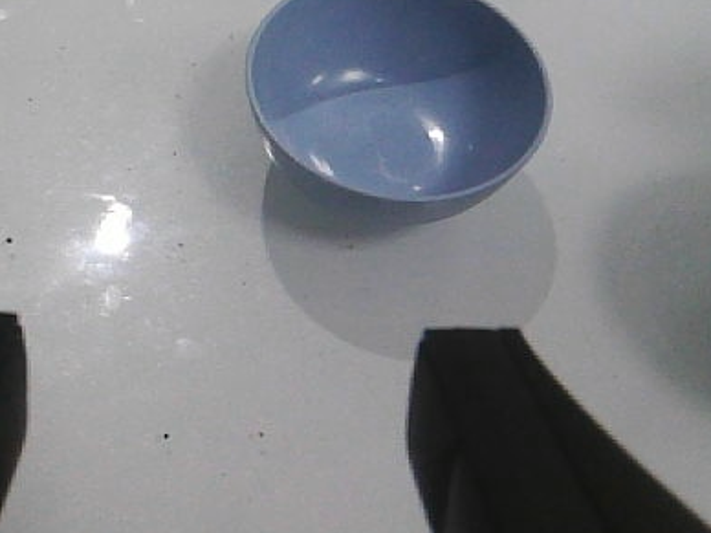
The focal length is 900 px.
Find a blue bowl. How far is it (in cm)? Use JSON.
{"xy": [396, 90], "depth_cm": 45.6}
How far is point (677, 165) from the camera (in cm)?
44.0
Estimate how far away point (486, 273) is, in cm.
40.4
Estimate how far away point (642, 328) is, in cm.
38.9
